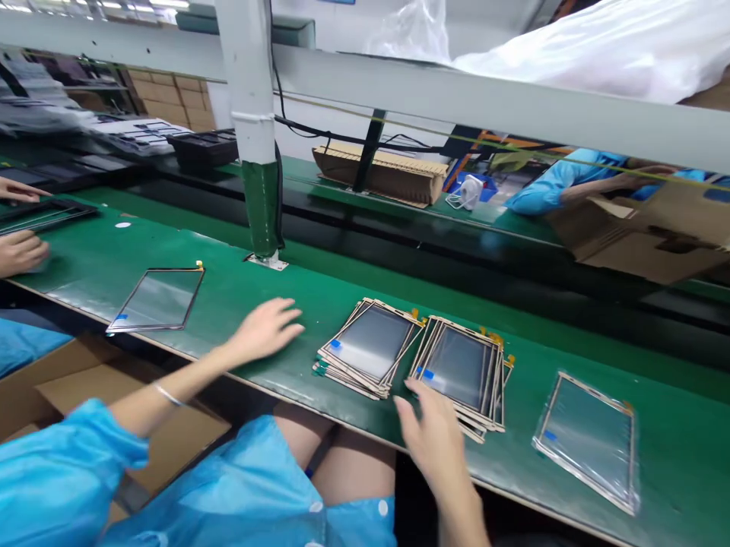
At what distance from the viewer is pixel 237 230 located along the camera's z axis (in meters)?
0.703

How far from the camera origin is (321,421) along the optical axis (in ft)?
1.406

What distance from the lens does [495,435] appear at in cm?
40.2

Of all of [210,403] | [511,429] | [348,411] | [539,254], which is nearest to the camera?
[348,411]

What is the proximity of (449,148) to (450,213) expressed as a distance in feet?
2.664

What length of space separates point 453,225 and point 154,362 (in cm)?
140.0

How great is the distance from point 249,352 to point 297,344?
0.424 ft

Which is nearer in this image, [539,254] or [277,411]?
[277,411]

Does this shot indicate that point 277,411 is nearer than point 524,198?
Yes

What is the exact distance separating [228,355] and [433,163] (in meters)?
1.175

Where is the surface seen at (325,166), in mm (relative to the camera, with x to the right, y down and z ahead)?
(-185, -643, 1089)

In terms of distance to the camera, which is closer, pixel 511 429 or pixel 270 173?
pixel 270 173

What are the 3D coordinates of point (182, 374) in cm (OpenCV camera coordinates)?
(-23.5, 17.4, 27.5)

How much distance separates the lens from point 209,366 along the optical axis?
29.0cm

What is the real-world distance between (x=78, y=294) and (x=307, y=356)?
1.537 ft

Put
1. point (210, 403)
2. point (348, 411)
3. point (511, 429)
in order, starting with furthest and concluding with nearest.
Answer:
point (210, 403) → point (511, 429) → point (348, 411)

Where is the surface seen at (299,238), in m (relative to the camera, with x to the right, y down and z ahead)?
(-0.478, -0.328, 1.675)

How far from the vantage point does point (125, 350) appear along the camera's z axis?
64.6 cm

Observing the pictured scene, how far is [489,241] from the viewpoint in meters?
1.114

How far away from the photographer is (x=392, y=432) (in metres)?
0.361

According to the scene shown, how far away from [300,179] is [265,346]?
3.634 feet

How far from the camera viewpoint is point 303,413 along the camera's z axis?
1.402 ft

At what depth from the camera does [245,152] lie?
0.338 metres
